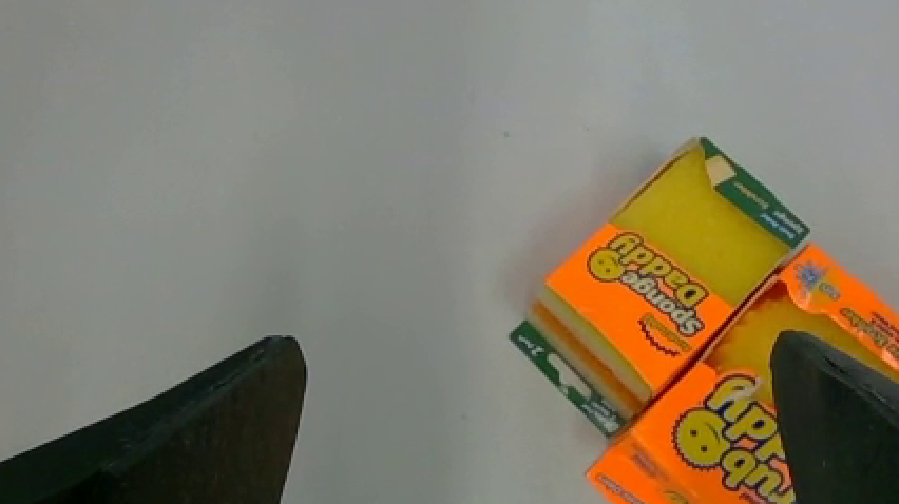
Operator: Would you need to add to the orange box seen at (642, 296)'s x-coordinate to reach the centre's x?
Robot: No
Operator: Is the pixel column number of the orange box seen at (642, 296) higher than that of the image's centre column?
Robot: Yes
